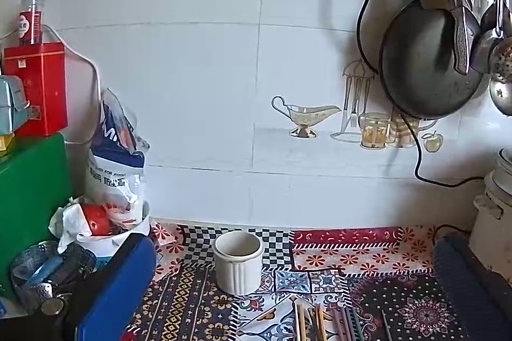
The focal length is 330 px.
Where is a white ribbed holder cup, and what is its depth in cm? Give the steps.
Position in the image: (234, 261)
Endpoints: (214, 263), (262, 263)
Apparent size = 262 − 214 = 48 px
True size ≈ 8.3 cm
Distance from the camera = focal length × true size ÷ apparent size = 330 × 8.3 ÷ 48 = 57.1 cm
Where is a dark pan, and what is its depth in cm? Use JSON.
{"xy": [420, 78], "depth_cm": 56.1}
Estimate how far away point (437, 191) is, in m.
0.721
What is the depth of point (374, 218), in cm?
73.1
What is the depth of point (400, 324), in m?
0.501
